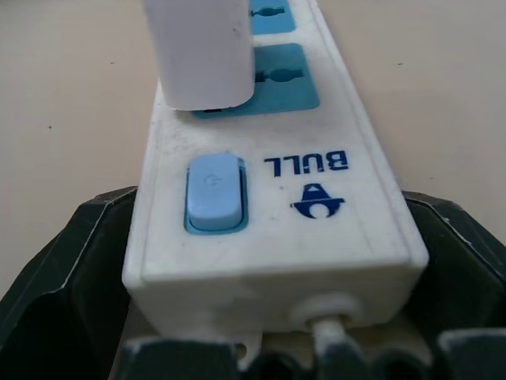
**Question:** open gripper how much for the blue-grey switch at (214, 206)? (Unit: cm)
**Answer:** 1.1 cm

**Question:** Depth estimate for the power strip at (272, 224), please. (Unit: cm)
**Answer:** 6.7 cm

